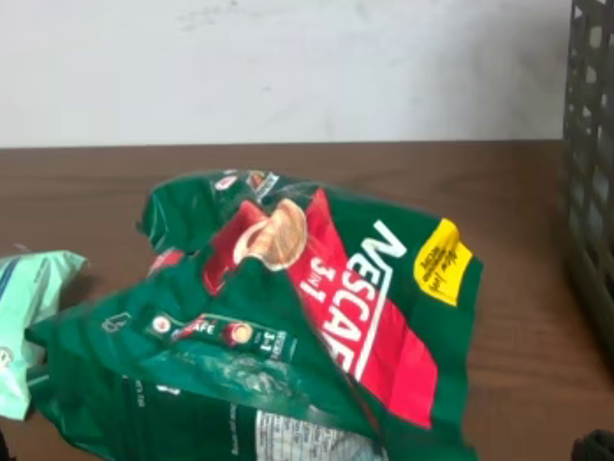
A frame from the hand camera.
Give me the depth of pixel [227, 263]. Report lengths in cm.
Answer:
28.1 cm
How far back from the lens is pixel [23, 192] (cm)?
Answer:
56.6 cm
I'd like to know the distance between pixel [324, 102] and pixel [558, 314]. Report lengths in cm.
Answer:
33.3 cm
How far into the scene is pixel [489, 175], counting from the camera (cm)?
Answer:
53.9 cm
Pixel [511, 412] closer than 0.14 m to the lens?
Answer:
no
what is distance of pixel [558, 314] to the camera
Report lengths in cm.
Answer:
36.9 cm
